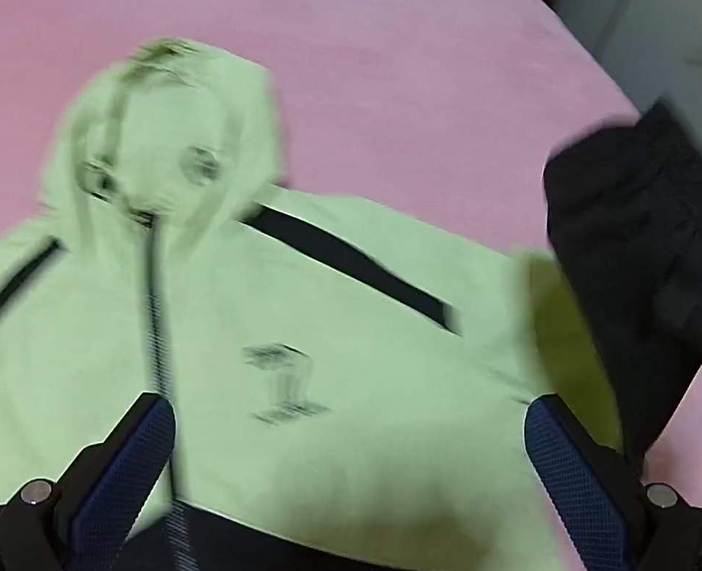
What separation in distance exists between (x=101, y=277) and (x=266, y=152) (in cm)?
19.1

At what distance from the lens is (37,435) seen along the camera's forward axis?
0.280 m

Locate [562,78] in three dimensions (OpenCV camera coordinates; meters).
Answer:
(0.317, -0.306, 0.571)

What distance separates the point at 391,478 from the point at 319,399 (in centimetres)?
8.0

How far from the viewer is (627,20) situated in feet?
3.606

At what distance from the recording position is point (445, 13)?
620 mm

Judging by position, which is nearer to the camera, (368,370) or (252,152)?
(368,370)

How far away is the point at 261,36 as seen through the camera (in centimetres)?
54.2

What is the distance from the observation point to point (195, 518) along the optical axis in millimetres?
276

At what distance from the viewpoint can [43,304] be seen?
329 millimetres

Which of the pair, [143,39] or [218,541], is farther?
[143,39]

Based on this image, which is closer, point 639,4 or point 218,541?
point 218,541

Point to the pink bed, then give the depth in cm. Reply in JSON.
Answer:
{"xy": [384, 20], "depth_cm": 58.9}

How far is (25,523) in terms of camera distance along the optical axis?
5.5cm

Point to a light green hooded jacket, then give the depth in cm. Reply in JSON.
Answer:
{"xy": [201, 363], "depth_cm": 33.5}

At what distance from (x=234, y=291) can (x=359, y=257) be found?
108mm

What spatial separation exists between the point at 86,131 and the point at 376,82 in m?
0.340

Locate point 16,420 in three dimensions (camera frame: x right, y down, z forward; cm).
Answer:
(-26.9, 11.1, 28.0)

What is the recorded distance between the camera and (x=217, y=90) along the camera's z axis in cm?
44.1
